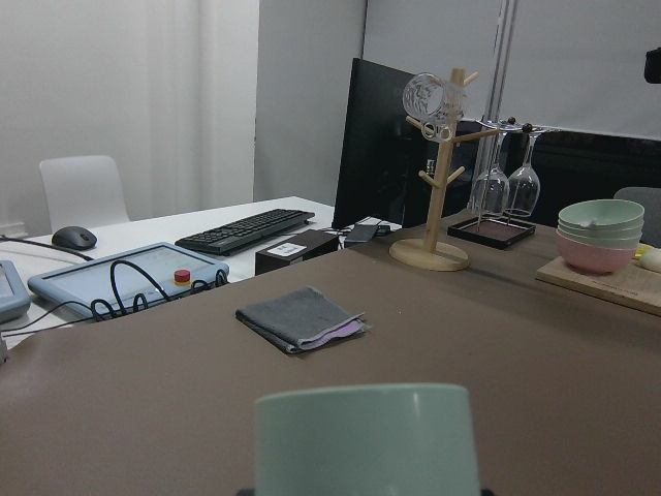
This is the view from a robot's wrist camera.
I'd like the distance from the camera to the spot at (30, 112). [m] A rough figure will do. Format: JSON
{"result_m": 2.1}
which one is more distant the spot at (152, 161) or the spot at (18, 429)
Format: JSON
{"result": "spot at (152, 161)"}
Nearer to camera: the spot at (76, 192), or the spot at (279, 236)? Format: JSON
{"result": "spot at (279, 236)"}
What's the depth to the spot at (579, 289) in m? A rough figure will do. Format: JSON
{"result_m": 0.8}
